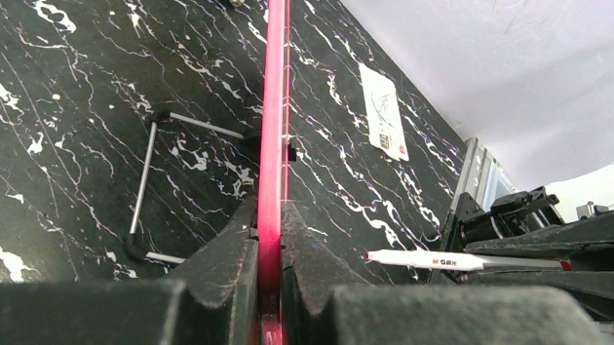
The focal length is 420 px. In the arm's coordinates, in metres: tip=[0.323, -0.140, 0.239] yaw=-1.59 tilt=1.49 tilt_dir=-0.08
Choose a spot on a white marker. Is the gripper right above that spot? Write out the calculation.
White marker: at (430, 260)
Spot straight below the gripper: (88, 328)
Error right in the image ≈ 0.151 m
Error up in the image ≈ 0.026 m
Image right, in the arm's axes = (cos(yaw), sin(yaw)) = (cos(-1.59), sin(-1.59)) = (-0.019, -1.000)
Image up, in the arm's axes = (-sin(yaw), cos(yaw)) = (1.000, -0.019)
Move = error right · image right + error up · image up = 0.151 · (-0.019, -1.000) + 0.026 · (1.000, -0.019) = (0.023, -0.151) m
New position = tip + move = (0.323, -0.140) + (0.023, -0.151) = (0.346, -0.291) m
Distance to move = √(0.023² + (-0.151)²) = 0.153 m
Lined up (within 0.02 m)? 0.153 ≥ 0.02, so no
